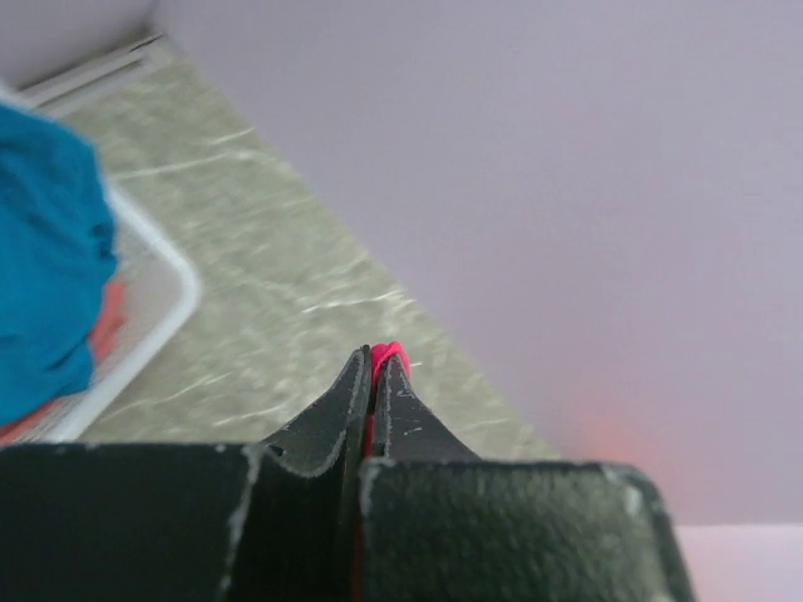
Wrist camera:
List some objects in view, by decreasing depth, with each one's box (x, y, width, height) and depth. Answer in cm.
white plastic basket: [15, 187, 186, 254]; 41.2 cm
red cloth: [0, 282, 127, 162]; 36.9 cm
blue cloth: [0, 104, 117, 321]; 33.8 cm

